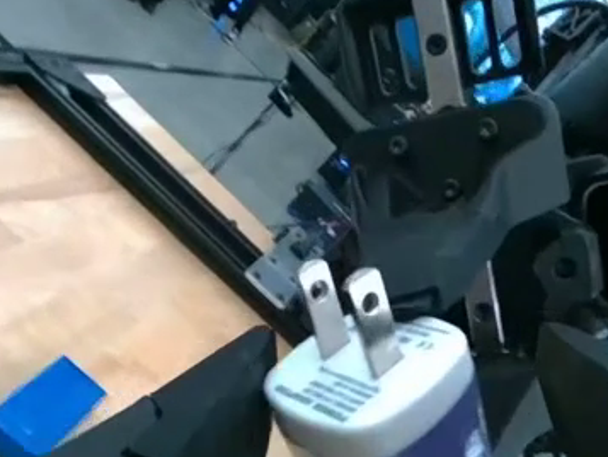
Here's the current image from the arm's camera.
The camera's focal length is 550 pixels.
Prompt: For the plug at column 377, row 403, what's the left/right correction for the gripper? A rough figure will do.
Response: 7 millimeters to the left

